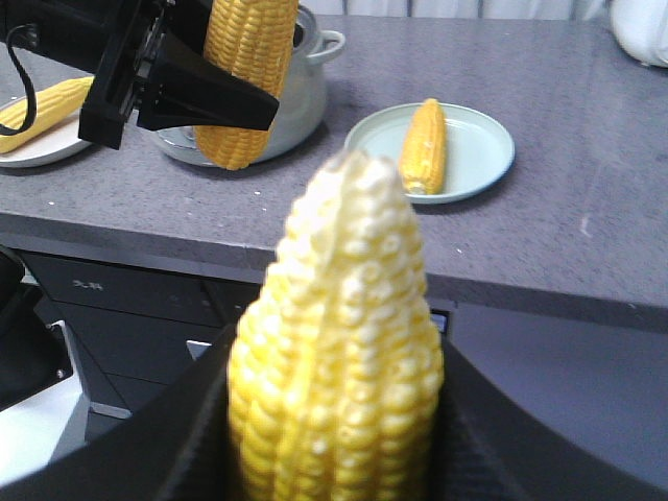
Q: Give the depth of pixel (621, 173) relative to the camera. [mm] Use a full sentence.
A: The depth of pixel (621, 173) is 604 millimetres.
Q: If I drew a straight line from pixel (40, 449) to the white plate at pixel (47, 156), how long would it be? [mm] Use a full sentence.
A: The 3D distance between pixel (40, 449) and the white plate at pixel (47, 156) comes to 388 millimetres.
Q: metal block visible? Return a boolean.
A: False
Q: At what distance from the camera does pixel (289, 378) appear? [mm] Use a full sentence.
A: Pixel (289, 378) sits 81 millimetres from the camera.
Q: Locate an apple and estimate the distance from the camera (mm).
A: I can't tell, because I don't see any apple.
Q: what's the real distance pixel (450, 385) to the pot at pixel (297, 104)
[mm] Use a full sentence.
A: From pixel (450, 385) to the pot at pixel (297, 104) it is 592 millimetres.
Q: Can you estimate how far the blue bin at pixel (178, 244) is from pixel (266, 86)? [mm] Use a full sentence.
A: This photo doesn't show any blue bin.
